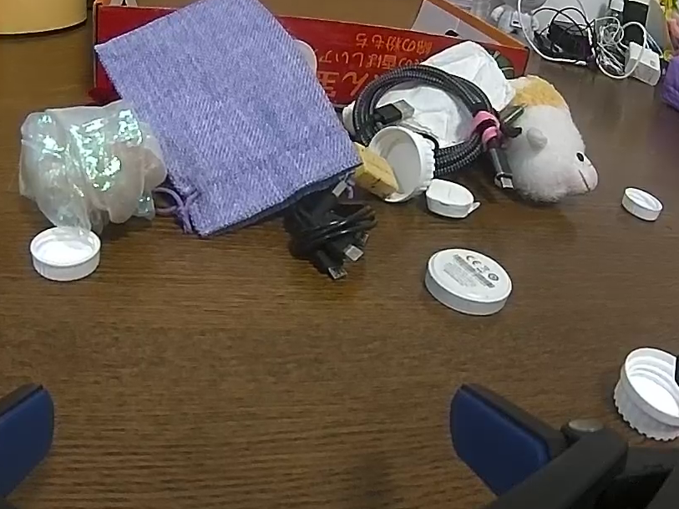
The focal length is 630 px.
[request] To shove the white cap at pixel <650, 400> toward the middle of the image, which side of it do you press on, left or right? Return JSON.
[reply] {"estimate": "right"}
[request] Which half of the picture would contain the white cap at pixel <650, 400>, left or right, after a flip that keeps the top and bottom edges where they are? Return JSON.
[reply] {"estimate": "left"}
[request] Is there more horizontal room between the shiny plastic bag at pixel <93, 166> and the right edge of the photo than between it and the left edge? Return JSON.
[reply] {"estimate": "yes"}
